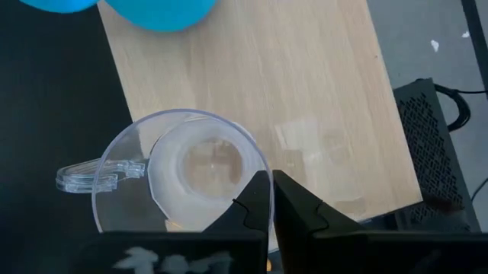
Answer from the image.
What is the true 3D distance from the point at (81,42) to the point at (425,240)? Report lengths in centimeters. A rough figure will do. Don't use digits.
Forty centimetres
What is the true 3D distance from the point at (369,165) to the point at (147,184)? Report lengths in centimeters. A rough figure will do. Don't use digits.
Sixteen centimetres
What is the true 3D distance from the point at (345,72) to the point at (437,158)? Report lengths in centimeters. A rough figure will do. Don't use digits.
Fifty-nine centimetres
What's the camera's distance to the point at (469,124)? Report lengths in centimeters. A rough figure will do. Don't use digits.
One hundred eighteen centimetres
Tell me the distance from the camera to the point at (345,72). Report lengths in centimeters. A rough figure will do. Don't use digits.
Twenty centimetres
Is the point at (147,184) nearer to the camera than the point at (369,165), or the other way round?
The point at (147,184)
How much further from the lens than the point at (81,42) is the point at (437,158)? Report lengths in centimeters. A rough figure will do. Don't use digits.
Thirty centimetres
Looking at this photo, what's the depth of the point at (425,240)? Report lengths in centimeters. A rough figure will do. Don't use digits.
Three centimetres
